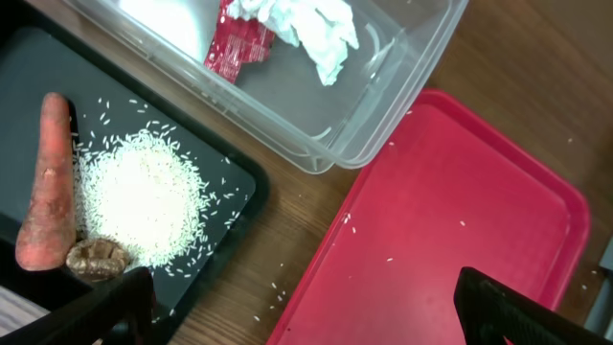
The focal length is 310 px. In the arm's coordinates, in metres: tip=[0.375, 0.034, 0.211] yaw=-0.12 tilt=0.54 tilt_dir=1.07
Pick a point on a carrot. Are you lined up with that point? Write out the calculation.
Carrot: pixel (48, 234)
Where the gripper would land: (258, 215)
Offset right in the picture: about -0.165 m
Offset up in the picture: about -0.011 m
Picture right, in the arm's axes = (cos(yaw), sin(yaw)) = (cos(-0.12), sin(-0.12)) = (0.993, -0.120)
Picture up, in the arm's axes = (-sin(yaw), cos(yaw)) = (0.120, 0.993)
Move = offset right * picture right + offset up * picture up = -0.165 * (0.993, -0.120) + (-0.011) * (0.120, 0.993) = (-0.165, 0.009) m
Goal = tip + move = (0.375, 0.034) + (-0.165, 0.009) = (0.210, 0.043) m
Distance to move = sqrt((-0.165)^2 + 0.009^2) = 0.165 m
Lined up (within 0.02 m)? 0.165 >= 0.02, so no
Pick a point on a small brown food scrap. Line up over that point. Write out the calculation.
Small brown food scrap: pixel (99, 260)
Where the gripper would land: (258, 215)
Offset right in the picture: about -0.132 m
Offset up in the picture: about -0.034 m
Picture right, in the arm's axes = (cos(yaw), sin(yaw)) = (cos(-0.12), sin(-0.12)) = (0.993, -0.120)
Picture up, in the arm's axes = (-sin(yaw), cos(yaw)) = (0.120, 0.993)
Move = offset right * picture right + offset up * picture up = -0.132 * (0.993, -0.120) + (-0.034) * (0.120, 0.993) = (-0.135, -0.018) m
Goal = tip + move = (0.375, 0.034) + (-0.135, -0.018) = (0.240, 0.016) m
Distance to move = sqrt((-0.135)^2 + (-0.018)^2) = 0.136 m
Already lined up (within 0.02 m)? 0.136 >= 0.02, so no
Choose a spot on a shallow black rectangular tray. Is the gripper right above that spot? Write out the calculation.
Shallow black rectangular tray: pixel (50, 62)
Where the gripper would land: (258, 215)
Offset right in the picture: about -0.185 m
Offset up in the picture: about 0.135 m
Picture right, in the arm's axes = (cos(yaw), sin(yaw)) = (cos(-0.12), sin(-0.12)) = (0.993, -0.120)
Picture up, in the arm's axes = (-sin(yaw), cos(yaw)) = (0.120, 0.993)
Move = offset right * picture right + offset up * picture up = -0.185 * (0.993, -0.120) + 0.135 * (0.120, 0.993) = (-0.168, 0.156) m
Goal = tip + move = (0.375, 0.034) + (-0.168, 0.156) = (0.207, 0.190) m
Distance to move = sqrt((-0.168)^2 + 0.156^2) = 0.229 m
Lined up (within 0.02 m)? 0.229 >= 0.02, so no
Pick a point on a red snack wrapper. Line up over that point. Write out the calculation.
Red snack wrapper: pixel (243, 38)
Where the gripper would land: (258, 215)
Offset right in the picture: about -0.019 m
Offset up in the picture: about 0.164 m
Picture right, in the arm's axes = (cos(yaw), sin(yaw)) = (cos(-0.12), sin(-0.12)) = (0.993, -0.120)
Picture up, in the arm's axes = (-sin(yaw), cos(yaw)) = (0.120, 0.993)
Move = offset right * picture right + offset up * picture up = -0.019 * (0.993, -0.120) + 0.164 * (0.120, 0.993) = (0.001, 0.165) m
Goal = tip + move = (0.375, 0.034) + (0.001, 0.165) = (0.376, 0.199) m
Distance to move = sqrt(0.001^2 + 0.165^2) = 0.165 m
Already lined up (within 0.02 m)? 0.165 >= 0.02, so no
